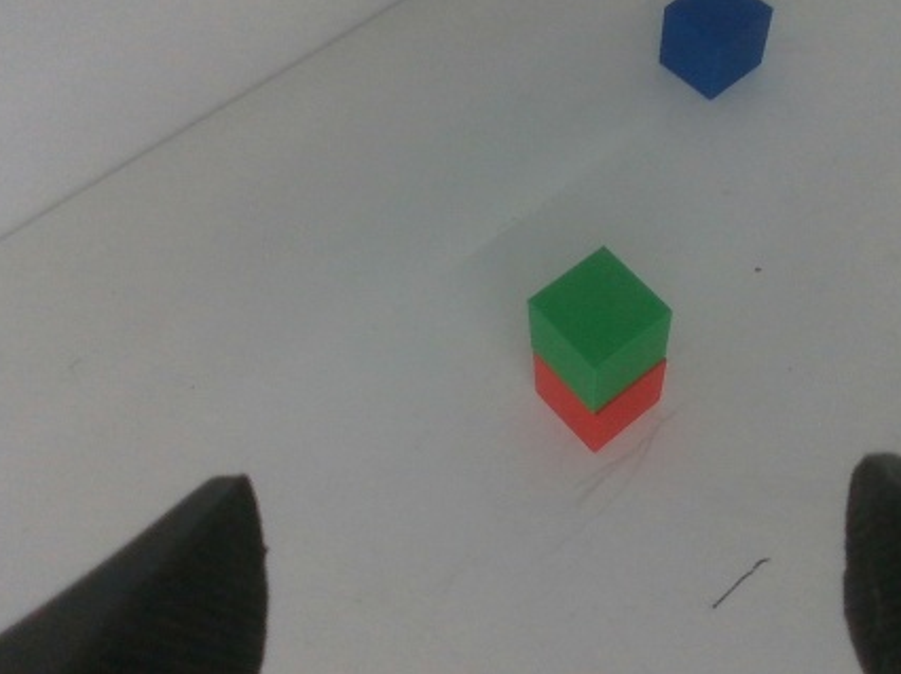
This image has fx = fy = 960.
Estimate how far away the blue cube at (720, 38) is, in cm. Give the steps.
Physical size ≈ 7.2 cm
Edge pixels: (672, 3), (755, 65)
Size in pixels = √((755 − 672)² + (65 − 3)²) = 104 px
Distance = focal length × physical size / size in pixels = 960 × 7.2 / 104 = 66.5 cm
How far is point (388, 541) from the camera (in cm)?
51.3
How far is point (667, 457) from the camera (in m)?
0.53
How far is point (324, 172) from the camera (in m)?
0.66
